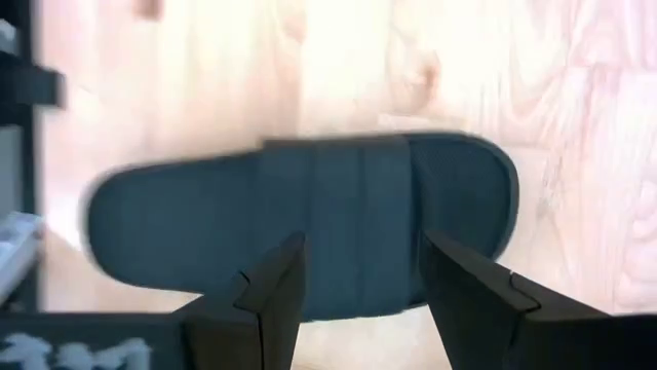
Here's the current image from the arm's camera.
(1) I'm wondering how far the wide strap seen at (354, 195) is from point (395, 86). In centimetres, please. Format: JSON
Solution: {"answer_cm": 8.0}
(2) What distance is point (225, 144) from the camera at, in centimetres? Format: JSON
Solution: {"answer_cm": 21.8}
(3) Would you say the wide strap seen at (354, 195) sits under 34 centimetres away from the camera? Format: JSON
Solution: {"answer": true}
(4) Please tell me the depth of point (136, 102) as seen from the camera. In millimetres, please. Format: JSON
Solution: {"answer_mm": 229}
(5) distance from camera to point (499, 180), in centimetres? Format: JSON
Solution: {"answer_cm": 16.4}
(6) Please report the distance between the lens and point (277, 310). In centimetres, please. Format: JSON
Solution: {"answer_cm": 6.9}
